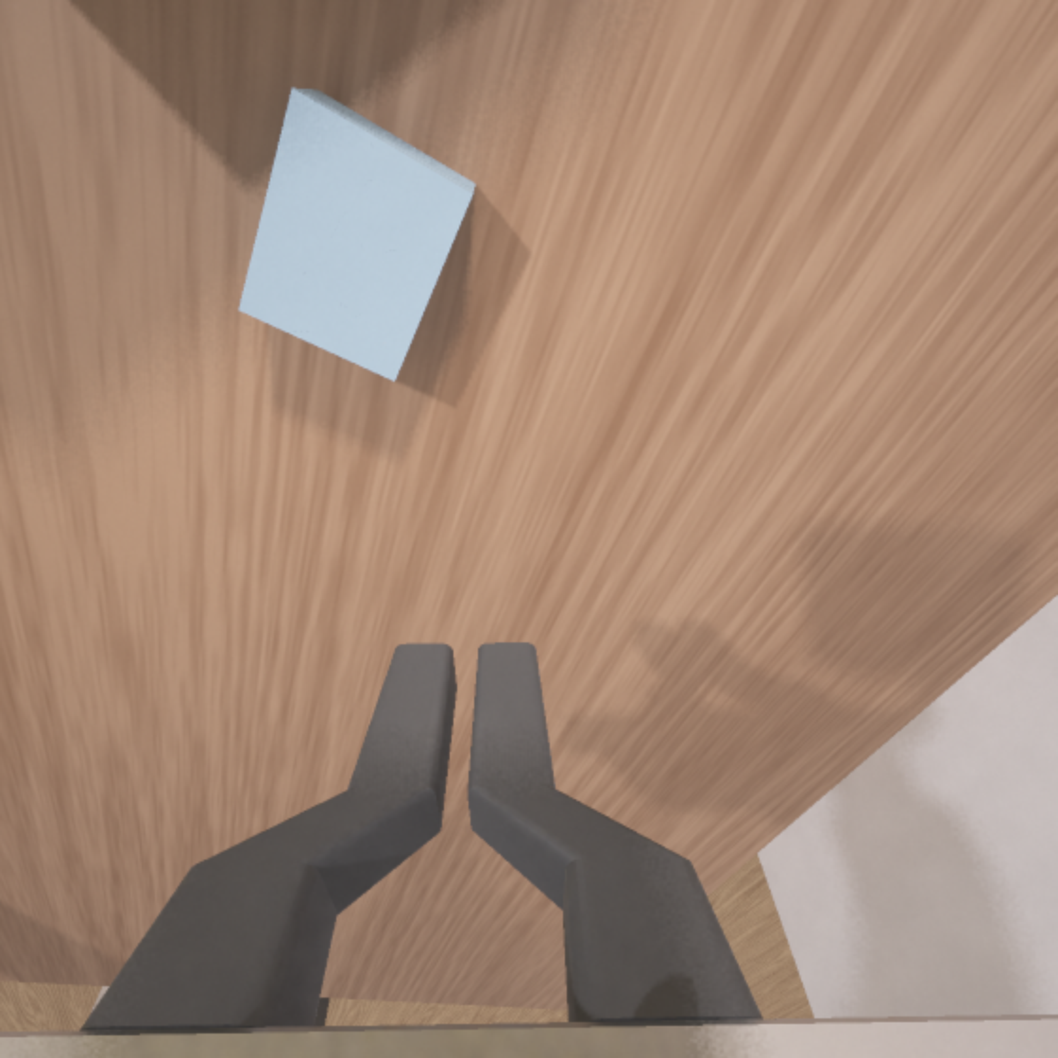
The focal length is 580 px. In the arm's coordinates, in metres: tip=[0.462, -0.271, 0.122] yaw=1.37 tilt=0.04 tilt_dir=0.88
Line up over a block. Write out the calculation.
Block: pixel (350, 235)
Going straight down, the gripper lands at: (479, 428)
Offset right in the picture ≈ -0.023 m
Offset up in the picture ≈ 0.053 m
Picture right, in the arm's axes = (cos(yaw), sin(yaw)) = (cos(1.37), sin(1.37)) = (0.199, 0.980)
Picture up, in the arm's axes = (-sin(yaw), cos(yaw)) = (-0.980, 0.199)
Move = offset right × picture right + offset up × picture up = -0.023 × (0.199, 0.980) + 0.053 × (-0.980, 0.199) = (-0.057, -0.012) m
Target = tip + move = (0.462, -0.271) + (-0.057, -0.012) = (0.405, -0.283) m
Length of the move = √((-0.057)² + (-0.012)²) = 0.058 m
Already lined up (within 0.02 m)? 0.058 ≥ 0.02, so no
